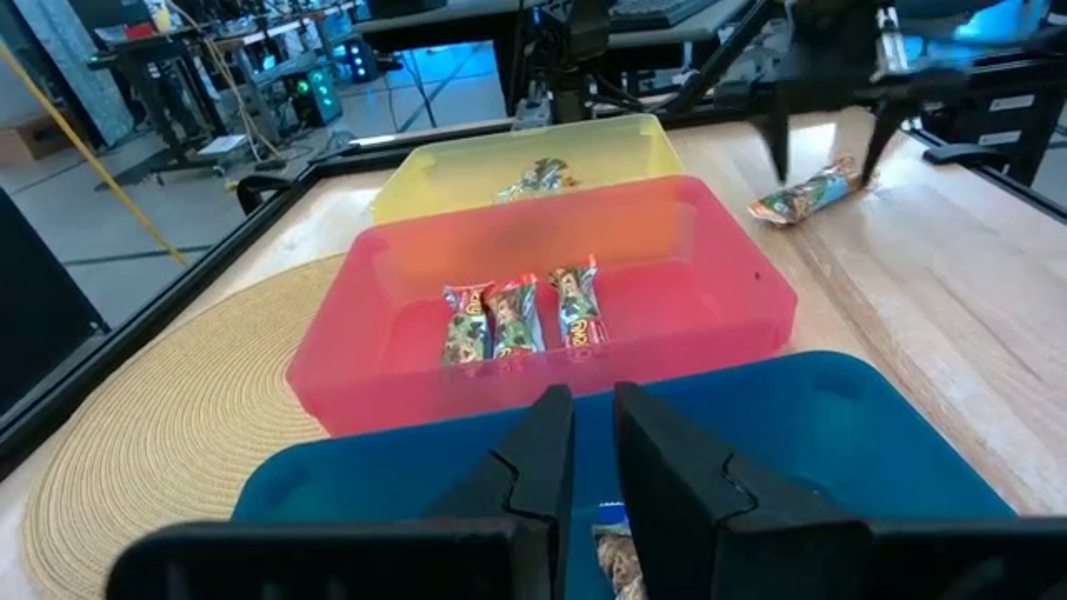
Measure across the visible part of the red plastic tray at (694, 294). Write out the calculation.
Real size ≈ 25.8 cm
Edges: (304, 341), (766, 259)
Apparent size = √((766 - 304)² + (341 - 259)²) = 469 px
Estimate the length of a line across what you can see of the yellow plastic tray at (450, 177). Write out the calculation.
Real size ≈ 27.6 cm
Edges: (383, 187), (668, 140)
Apparent size = √((668 - 383)² + (187 - 140)²) = 289 px
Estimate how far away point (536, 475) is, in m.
0.068
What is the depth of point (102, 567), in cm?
27.3
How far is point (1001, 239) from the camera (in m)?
0.388
